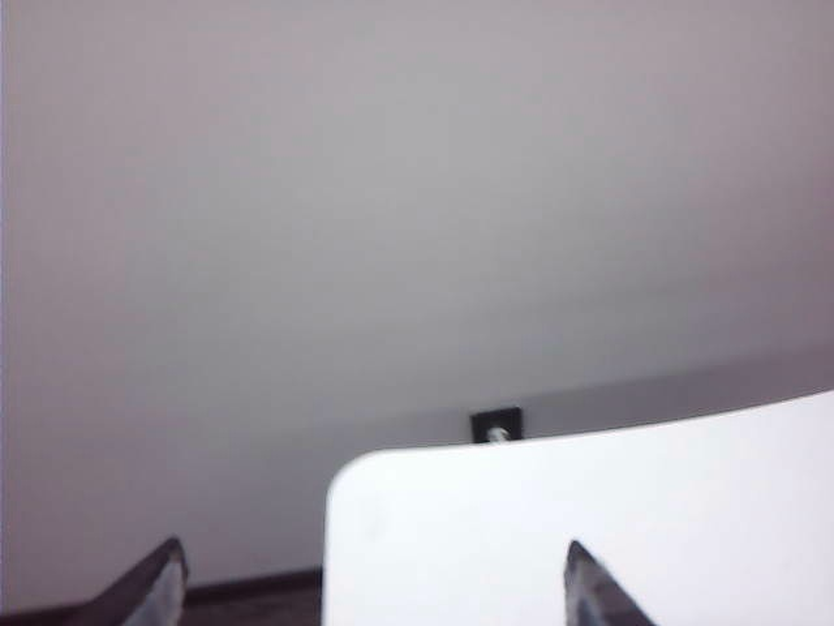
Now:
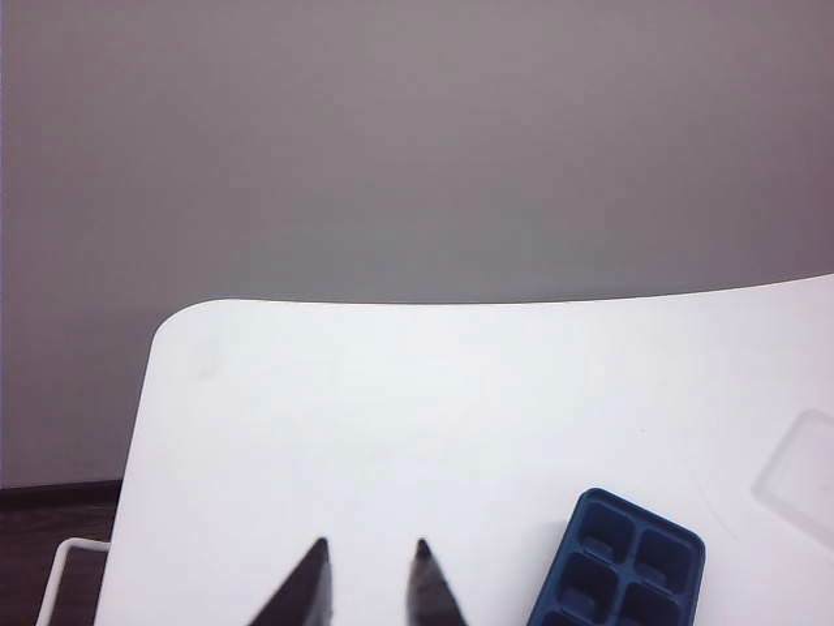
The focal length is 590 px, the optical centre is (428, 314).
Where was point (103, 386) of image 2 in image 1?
[275, 494]
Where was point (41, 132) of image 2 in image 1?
[214, 304]
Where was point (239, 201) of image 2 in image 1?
[373, 330]
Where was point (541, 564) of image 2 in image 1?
out of view
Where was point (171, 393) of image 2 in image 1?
[350, 557]
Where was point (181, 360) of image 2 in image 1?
[354, 522]
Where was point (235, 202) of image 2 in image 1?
[369, 332]
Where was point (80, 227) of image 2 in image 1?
[248, 370]
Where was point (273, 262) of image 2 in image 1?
[406, 375]
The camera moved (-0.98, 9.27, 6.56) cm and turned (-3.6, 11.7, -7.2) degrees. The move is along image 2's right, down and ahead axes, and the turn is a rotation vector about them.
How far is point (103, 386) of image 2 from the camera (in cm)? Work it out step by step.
In image 1: (275, 494)
Lens distortion: small
Corrected for the turn = (275, 494) rotated by (3.6, -11.7, 7.2) degrees = (120, 437)
Disparity in y = 437 - 386 = 51 px
Pixels from centre = 437 - 314 = 123 px
Depth = (focal length * move down - pixels from centre * move ahead) / disparity = (590 * 9.27 - 123 * 6.56) / 51 = (5469.3 - 806.88) / 51 = 4662.42 / 51 = 91.4 cm
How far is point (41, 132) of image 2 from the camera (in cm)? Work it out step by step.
In image 1: (214, 304)
Lens distortion: small
Corrected for the turn = (214, 304) rotated by (3.6, -11.7, 7.2) degrees = (69, 226)
Disparity in y = 226 - 132 = 94 px
Pixels from centre = 226 - 314 = -88 px
Depth = (focal length * move down - pixels from centre * move ahead) / disparity = (590 * 9.27 - (-88) * 6.56) / 94 = (5469.3 - (-577.28)) / 94 = 6046.58 / 94 = 64.3 cm
